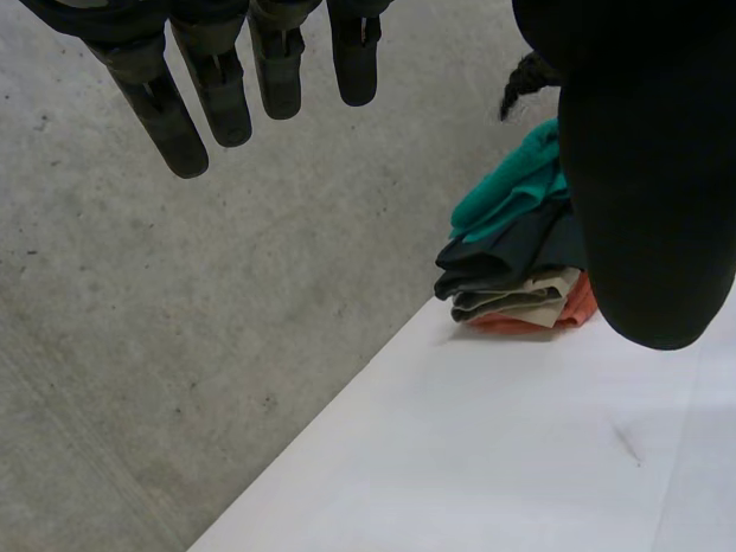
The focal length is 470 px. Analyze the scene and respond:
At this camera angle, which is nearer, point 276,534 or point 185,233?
point 276,534

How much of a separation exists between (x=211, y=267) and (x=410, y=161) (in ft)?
1.74

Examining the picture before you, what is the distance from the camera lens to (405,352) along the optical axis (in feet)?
2.61

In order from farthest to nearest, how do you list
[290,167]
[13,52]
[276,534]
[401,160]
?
[401,160] → [290,167] → [13,52] → [276,534]

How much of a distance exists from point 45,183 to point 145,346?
9.72 inches

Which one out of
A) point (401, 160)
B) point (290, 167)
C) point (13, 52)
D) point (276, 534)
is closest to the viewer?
point (276, 534)

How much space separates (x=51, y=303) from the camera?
0.58 meters

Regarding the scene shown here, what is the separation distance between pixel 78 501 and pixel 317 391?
35.5 cm

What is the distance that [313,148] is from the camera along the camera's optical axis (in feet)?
2.90

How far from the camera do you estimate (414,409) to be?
0.60 m

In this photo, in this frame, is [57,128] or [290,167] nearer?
[57,128]

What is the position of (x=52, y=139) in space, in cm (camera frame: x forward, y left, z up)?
(61.7, 41.9, 18.2)

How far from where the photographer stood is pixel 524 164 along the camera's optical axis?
525 mm

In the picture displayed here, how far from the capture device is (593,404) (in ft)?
1.39

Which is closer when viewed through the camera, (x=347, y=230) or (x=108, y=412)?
(x=108, y=412)

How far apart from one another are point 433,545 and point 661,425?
20.7 cm

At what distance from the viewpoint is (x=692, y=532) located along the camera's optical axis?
27.9 centimetres

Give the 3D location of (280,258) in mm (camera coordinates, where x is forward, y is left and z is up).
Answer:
(790, 148, 29)

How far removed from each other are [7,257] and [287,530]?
0.46 m

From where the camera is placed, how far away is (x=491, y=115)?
129.9 centimetres

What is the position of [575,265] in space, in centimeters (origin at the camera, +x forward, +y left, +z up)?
(50.2, -22.5, 1.1)

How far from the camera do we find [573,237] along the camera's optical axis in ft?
1.72

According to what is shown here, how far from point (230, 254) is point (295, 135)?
0.892 ft
